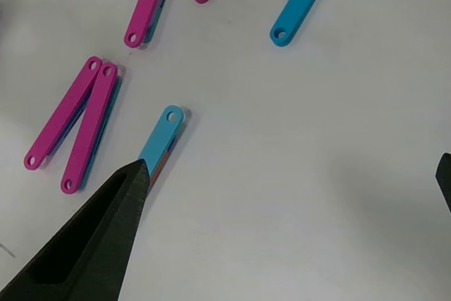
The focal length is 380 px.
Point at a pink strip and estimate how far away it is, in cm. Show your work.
Pixel: (60, 119)
Endpoints: (28, 168), (99, 58)
Size in the image = √((99 − 28)² + (168 − 58)²) = 131 px
Physical size ≈ 13.0 cm
Depth = focal length × physical size / size in the image = 380 × 13.0 / 131 = 37.7 cm
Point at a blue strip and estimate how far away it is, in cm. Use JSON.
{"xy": [278, 31], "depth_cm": 30.9}
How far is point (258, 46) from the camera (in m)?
0.318
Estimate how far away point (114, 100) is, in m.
0.359
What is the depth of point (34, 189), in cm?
37.5
